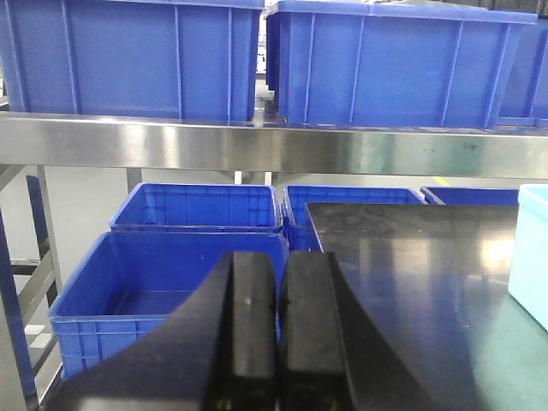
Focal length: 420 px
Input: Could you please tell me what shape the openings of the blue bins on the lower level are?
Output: Roughly rectangular
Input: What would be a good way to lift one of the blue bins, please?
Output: Grip its rim on opposite sides and keep it level
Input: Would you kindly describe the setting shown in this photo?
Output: It looks like an industrial or warehouse-style workspace with metal shelving and plastic bins.
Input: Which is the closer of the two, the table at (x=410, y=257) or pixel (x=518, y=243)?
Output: pixel (x=518, y=243)
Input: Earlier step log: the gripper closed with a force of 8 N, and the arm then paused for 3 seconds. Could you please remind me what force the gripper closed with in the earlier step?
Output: The gripper closed with a force of 8 N.
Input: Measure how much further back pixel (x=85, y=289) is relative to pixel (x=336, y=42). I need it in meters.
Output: 0.258
